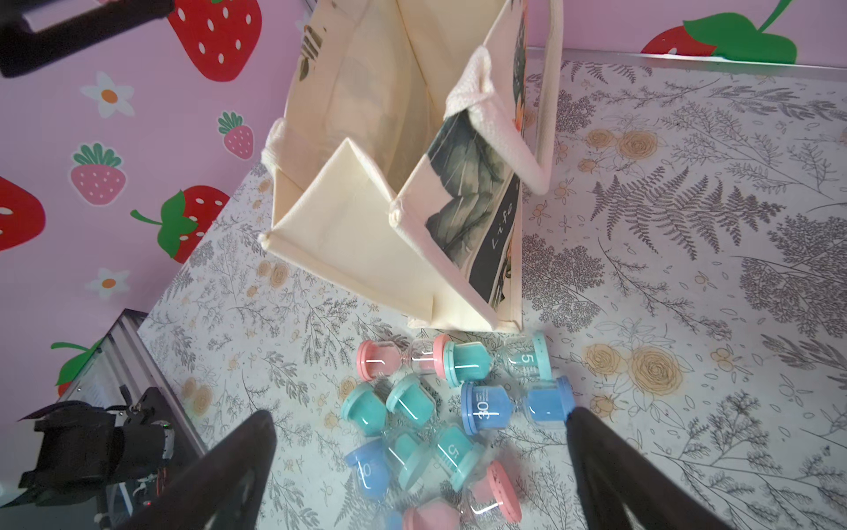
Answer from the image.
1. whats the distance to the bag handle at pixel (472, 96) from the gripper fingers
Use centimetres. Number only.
13.2
